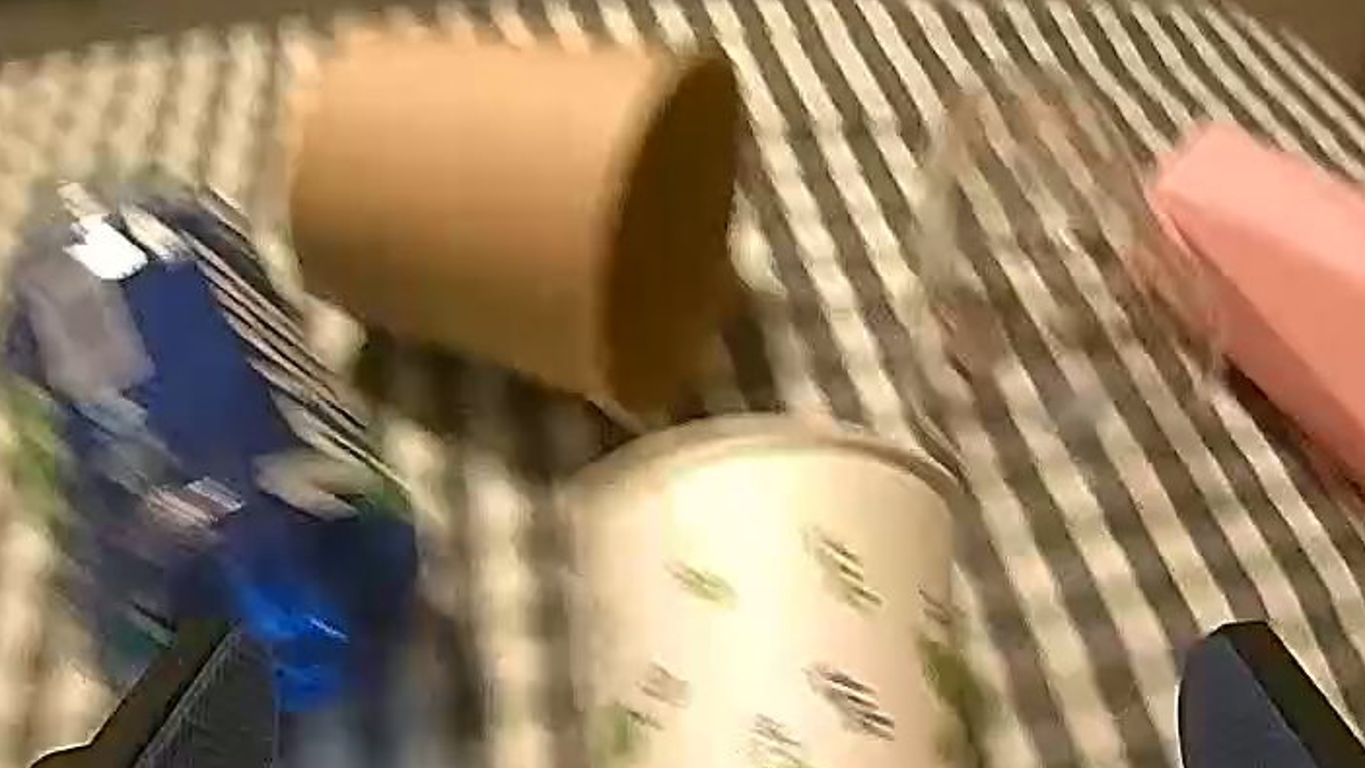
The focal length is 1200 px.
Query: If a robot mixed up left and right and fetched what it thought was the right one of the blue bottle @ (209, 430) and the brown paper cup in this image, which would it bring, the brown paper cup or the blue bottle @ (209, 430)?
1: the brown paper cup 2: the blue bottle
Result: 2: the blue bottle
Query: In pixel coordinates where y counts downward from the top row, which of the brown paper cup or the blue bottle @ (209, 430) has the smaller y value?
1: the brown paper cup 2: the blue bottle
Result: 1: the brown paper cup
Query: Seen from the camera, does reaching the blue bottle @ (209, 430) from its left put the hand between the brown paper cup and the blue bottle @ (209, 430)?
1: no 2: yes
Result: 1: no
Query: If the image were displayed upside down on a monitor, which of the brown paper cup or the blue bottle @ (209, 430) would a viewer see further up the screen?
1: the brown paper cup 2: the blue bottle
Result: 2: the blue bottle
